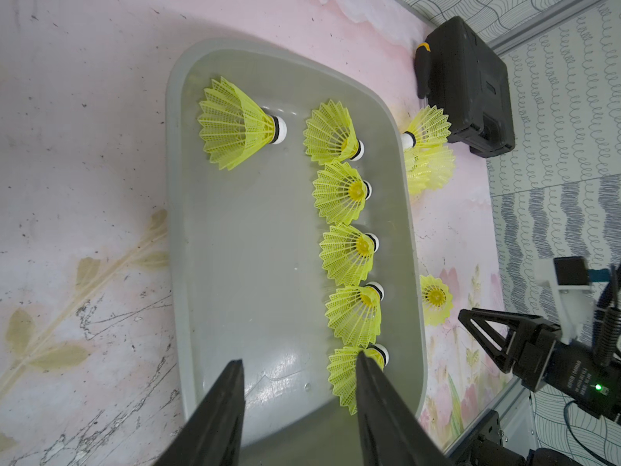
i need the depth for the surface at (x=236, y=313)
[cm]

23.7 cm

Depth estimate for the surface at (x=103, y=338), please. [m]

0.180 m

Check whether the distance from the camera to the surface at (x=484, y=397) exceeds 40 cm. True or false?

true

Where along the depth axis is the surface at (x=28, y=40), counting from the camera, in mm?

165 mm

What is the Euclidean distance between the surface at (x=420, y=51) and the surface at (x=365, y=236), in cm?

35.7 cm

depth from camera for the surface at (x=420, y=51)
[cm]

45.3 cm

